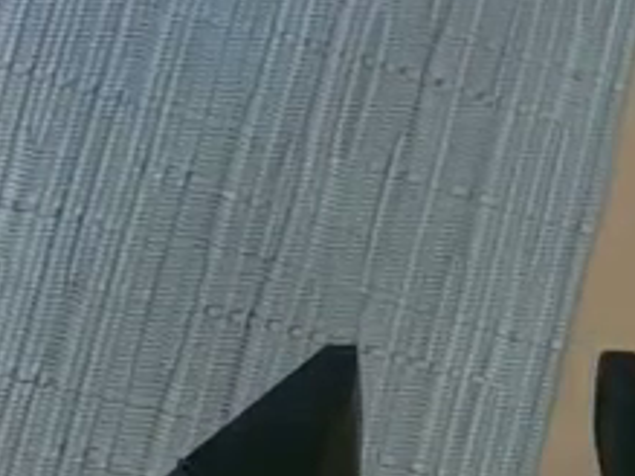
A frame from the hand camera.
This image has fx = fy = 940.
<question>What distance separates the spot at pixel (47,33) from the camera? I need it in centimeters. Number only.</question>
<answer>18.2</answer>
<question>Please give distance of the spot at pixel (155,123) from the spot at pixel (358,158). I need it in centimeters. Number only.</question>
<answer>4.0</answer>
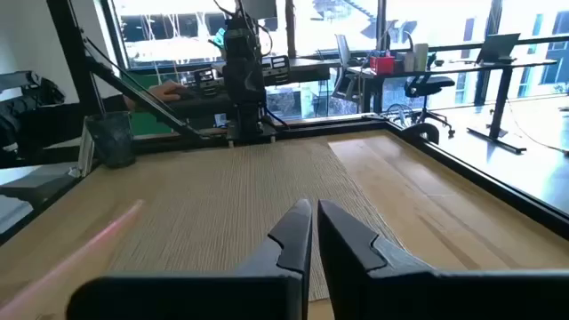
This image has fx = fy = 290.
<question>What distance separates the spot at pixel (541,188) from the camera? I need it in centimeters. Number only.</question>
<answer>209.3</answer>
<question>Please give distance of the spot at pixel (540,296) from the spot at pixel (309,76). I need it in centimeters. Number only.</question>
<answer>118.2</answer>
